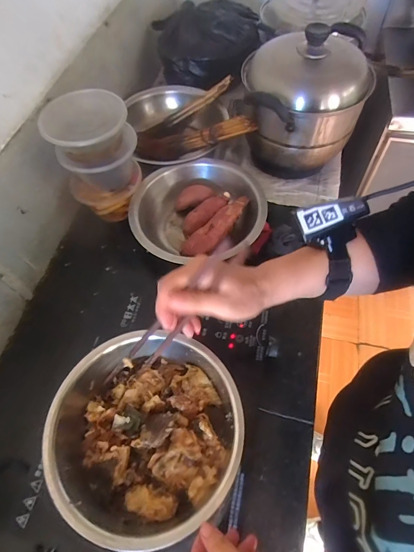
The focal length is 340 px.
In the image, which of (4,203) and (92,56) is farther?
(92,56)

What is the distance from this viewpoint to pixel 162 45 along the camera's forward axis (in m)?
0.849

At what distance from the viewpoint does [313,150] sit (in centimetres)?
67.0

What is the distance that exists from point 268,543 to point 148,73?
105.4cm

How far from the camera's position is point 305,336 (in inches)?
22.84

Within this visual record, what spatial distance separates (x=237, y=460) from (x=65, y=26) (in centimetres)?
74.7

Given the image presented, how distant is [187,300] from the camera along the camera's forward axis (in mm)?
310

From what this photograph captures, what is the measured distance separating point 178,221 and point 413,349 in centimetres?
54.6

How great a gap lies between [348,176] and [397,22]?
0.491m

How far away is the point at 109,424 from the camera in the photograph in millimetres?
418

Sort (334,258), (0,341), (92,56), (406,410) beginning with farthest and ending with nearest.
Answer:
(92,56) → (0,341) → (334,258) → (406,410)

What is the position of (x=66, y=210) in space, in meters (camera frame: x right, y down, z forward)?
(-0.285, -0.132, 0.683)

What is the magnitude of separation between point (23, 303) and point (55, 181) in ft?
0.765

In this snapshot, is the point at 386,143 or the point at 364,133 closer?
the point at 386,143

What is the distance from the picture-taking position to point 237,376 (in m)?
0.541

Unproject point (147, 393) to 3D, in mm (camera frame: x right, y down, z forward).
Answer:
(-77, 152, 436)

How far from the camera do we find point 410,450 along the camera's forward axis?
9.21 inches

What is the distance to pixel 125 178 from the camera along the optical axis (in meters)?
0.678

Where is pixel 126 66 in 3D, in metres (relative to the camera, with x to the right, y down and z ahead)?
(-0.190, -0.497, 0.798)

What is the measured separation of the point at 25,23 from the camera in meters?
0.515

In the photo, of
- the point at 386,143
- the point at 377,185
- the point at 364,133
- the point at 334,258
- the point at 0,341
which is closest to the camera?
the point at 334,258

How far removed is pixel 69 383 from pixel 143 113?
649mm

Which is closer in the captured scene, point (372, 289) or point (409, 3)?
point (372, 289)
